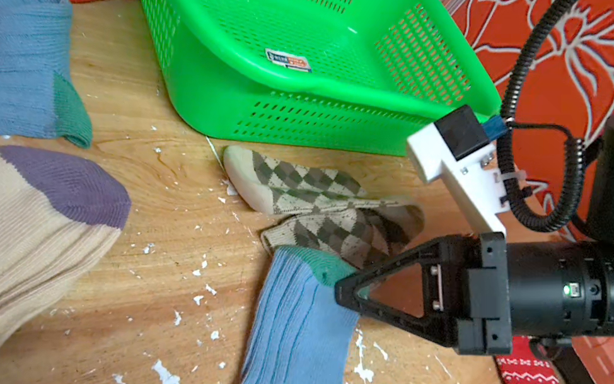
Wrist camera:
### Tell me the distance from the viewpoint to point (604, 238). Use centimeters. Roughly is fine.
It's 23 cm away.

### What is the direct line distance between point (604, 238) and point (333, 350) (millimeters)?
Looks like 165 mm.

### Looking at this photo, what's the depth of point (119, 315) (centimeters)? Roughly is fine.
Its depth is about 22 cm.

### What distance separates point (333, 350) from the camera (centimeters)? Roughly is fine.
Roughly 28 cm from the viewpoint.

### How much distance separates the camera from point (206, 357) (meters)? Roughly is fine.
0.23 m from the camera.

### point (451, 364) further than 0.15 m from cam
Yes.

